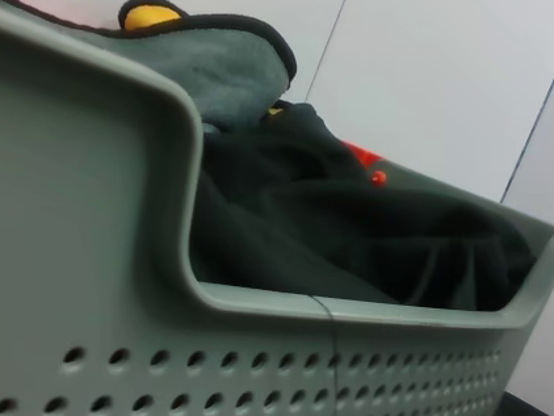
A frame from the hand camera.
Would the surface at (198,43) be more than 0.77 meters from the camera in this shot? -> No.
From this vantage point, how far off is the black cloths located at (377,240)? -> 0.315 meters.
Which of the surface at (366,270) and the surface at (209,265) is at the greater distance from the camera? -> The surface at (366,270).
